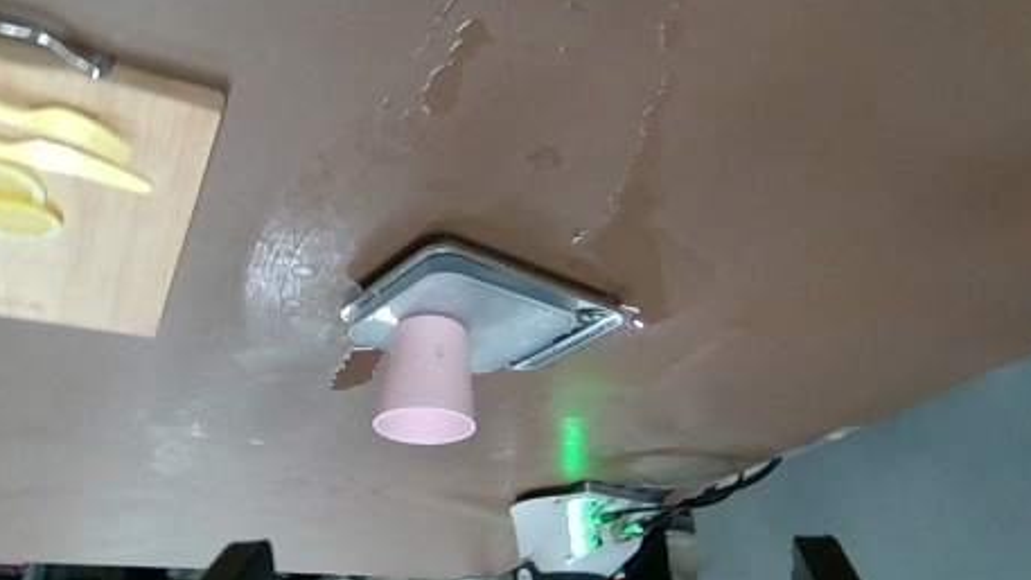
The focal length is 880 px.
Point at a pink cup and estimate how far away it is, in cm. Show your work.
Position in the image: (427, 380)
Endpoints: (424, 317), (424, 445)
Span in pixels = 445 - 317 = 128 px
Actual span ≈ 9.9 cm
Depth = focal length * actual span / span in pixels = 880 * 9.9 / 128 = 68.1 cm
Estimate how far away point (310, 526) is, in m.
1.39
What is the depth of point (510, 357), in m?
0.77
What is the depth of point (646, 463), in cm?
120.2
